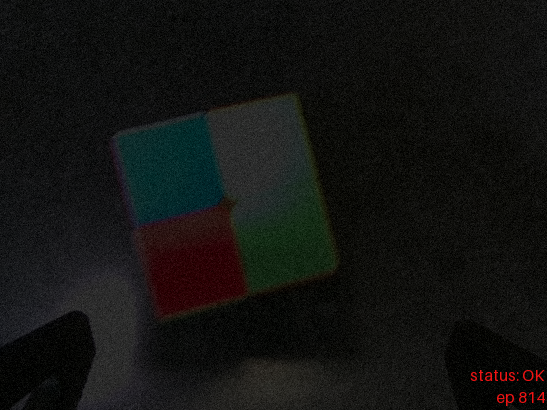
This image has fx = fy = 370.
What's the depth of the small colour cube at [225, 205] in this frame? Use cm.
roughly 10.0 cm
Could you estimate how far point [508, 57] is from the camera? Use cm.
roughly 16.7 cm
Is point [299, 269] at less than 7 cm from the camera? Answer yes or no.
no
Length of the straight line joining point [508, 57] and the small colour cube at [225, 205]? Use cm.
roughly 15.1 cm
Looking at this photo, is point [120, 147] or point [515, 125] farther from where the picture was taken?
point [515, 125]
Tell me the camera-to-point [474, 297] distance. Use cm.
roughly 15.9 cm
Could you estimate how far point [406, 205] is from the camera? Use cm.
roughly 15.8 cm
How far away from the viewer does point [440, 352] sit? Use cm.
roughly 15.6 cm
